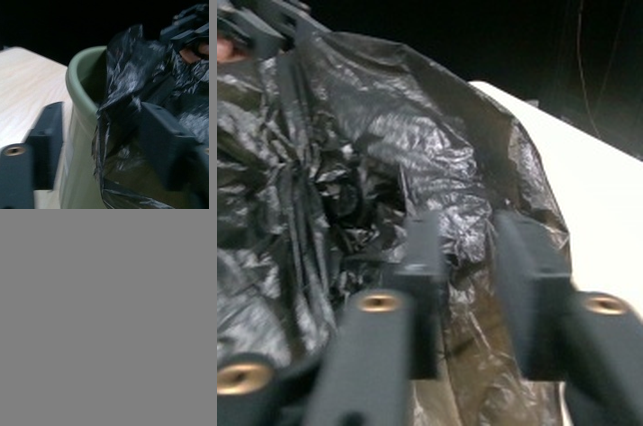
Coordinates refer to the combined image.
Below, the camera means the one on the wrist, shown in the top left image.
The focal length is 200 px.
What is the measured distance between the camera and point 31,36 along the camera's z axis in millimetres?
1546

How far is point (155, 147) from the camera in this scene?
0.08 metres

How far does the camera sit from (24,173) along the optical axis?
5.4 cm

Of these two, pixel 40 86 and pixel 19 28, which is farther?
pixel 19 28

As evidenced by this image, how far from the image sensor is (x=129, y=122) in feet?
0.38

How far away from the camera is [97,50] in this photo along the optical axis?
9.42 inches

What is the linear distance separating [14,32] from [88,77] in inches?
63.99

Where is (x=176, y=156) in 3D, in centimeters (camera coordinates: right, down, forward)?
(2.6, 1.9, 7.4)

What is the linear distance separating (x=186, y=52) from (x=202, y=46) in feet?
0.08

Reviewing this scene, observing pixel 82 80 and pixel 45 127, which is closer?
pixel 45 127

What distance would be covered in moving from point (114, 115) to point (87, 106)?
3.2 cm

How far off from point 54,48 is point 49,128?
157.4cm

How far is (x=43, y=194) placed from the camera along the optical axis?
274 mm

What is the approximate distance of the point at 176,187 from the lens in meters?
0.08

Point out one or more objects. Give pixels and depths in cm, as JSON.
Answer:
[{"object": "pale green bin", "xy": [77, 82], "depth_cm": 16.0}]

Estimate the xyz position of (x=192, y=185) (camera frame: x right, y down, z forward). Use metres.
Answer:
(0.029, 0.027, 0.069)

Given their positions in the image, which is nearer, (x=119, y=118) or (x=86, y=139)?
(x=119, y=118)

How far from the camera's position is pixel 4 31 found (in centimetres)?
155.9
